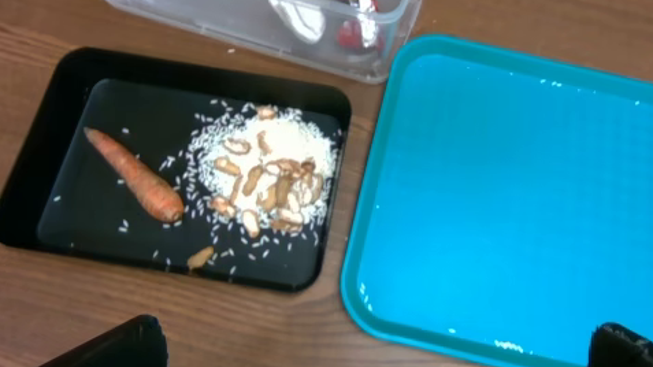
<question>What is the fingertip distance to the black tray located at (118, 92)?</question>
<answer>439 mm</answer>
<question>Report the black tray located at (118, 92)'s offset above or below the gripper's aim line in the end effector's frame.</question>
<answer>37 mm down</answer>
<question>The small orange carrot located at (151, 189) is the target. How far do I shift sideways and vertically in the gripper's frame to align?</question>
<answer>197 mm left, 101 mm down</answer>
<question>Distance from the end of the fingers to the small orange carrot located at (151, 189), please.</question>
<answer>349 mm</answer>
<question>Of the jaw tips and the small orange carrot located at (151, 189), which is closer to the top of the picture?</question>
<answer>the small orange carrot located at (151, 189)</answer>
